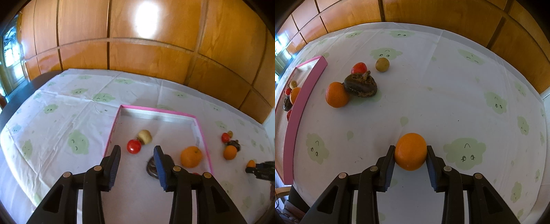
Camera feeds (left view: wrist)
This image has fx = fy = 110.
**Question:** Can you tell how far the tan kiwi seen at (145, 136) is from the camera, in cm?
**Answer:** 18.6 centimeters

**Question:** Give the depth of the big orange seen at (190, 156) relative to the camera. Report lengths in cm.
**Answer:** 15.6 centimeters

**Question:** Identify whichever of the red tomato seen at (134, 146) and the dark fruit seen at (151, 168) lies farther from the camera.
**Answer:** the red tomato

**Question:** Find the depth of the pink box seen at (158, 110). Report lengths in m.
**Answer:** 0.236 meters

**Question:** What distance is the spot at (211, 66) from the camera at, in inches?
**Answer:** 12.9 inches

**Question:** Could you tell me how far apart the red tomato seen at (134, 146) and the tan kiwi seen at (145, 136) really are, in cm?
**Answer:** 2.8 centimeters

